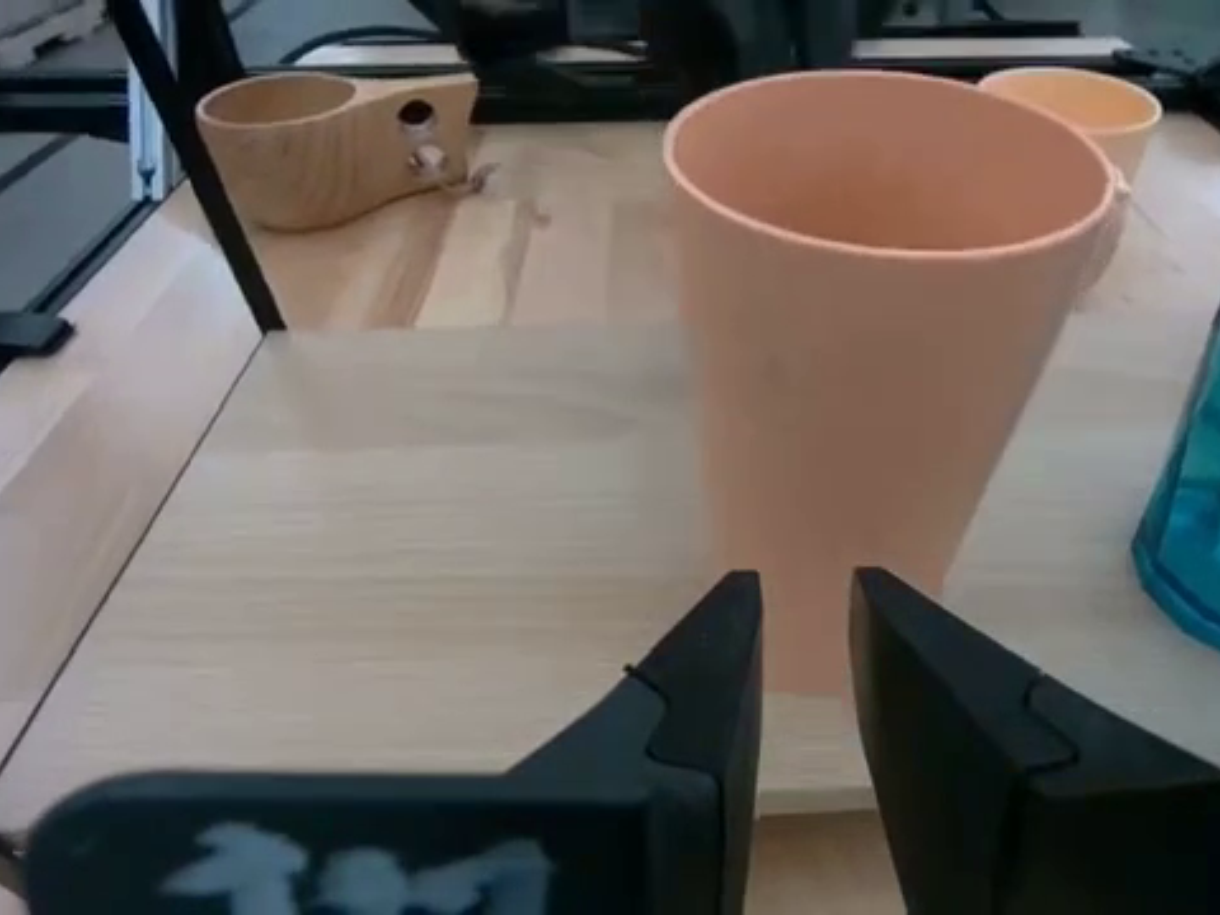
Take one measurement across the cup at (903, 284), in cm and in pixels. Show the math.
Real size ≈ 11.4 cm
Edges: (879, 71), (939, 594)
Size in the image = √((939 − 879)² + (594 − 71)²) = 526 px
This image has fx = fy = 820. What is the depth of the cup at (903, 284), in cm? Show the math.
Distance from the camera = focal length × real size ÷ size in the image = 820 × 11.4 ÷ 526 = 17.8 cm
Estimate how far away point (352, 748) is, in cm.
19.8
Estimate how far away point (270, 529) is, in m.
0.249
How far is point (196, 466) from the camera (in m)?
0.268
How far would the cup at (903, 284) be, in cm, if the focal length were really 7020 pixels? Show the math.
Distance from the camera = focal length × real size ÷ size in the image = 7020 × 11.4 ÷ 526 = 152.1 cm
